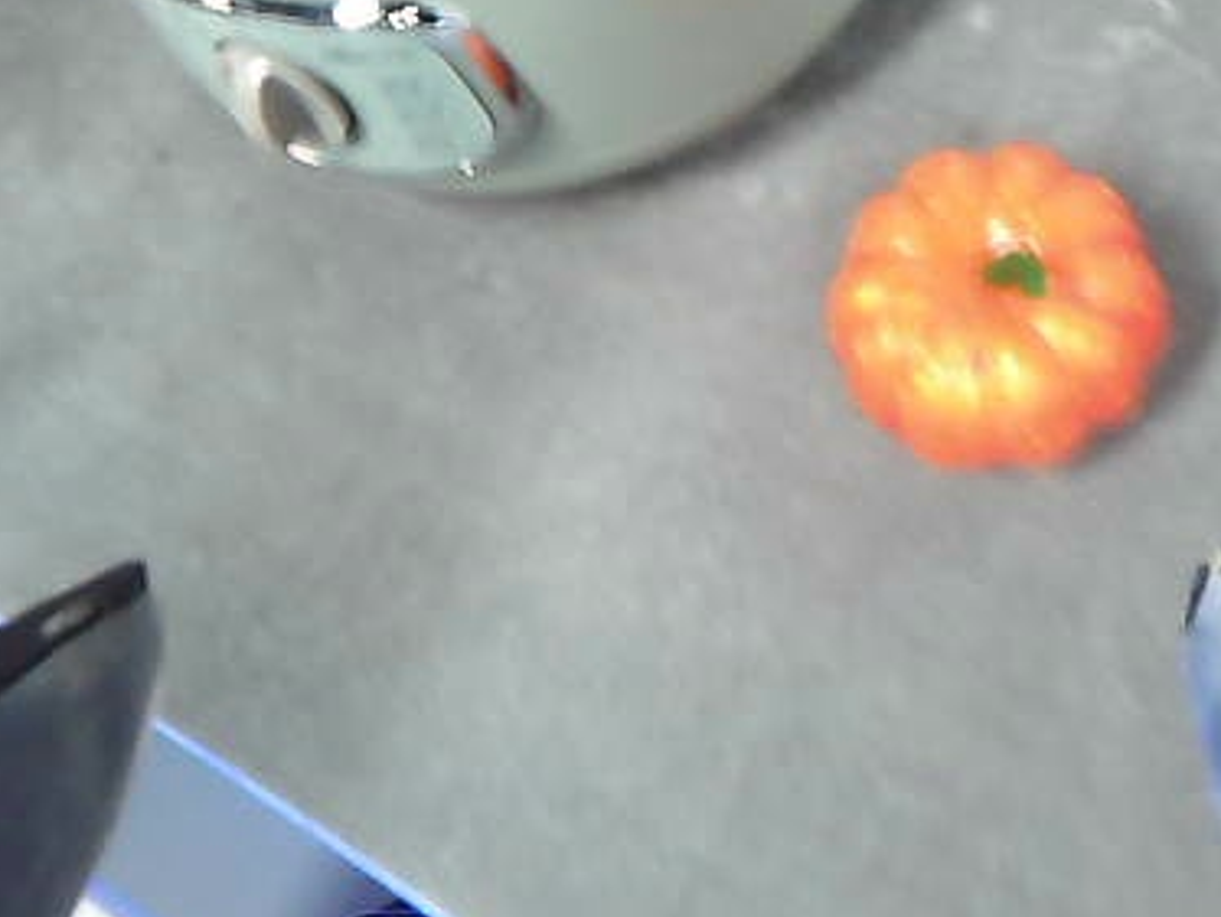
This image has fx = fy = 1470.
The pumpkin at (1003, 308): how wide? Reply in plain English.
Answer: About 0.083 metres across.
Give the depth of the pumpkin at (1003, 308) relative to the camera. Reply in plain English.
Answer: The pumpkin at (1003, 308) sits about 0.350 metres away.
